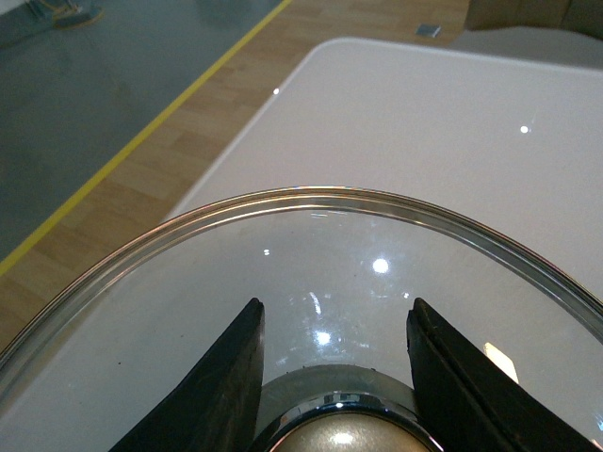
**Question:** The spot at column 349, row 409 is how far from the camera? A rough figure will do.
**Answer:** Close to 0.07 metres.

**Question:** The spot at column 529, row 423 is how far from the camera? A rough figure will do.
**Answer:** Close to 0.06 metres.

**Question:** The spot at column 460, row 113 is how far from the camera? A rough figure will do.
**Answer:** Close to 0.40 metres.

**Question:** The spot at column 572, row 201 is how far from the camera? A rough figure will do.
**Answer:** Close to 0.31 metres.

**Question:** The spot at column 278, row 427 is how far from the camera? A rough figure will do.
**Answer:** Close to 0.07 metres.

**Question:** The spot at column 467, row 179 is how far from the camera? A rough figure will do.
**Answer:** Close to 0.34 metres.

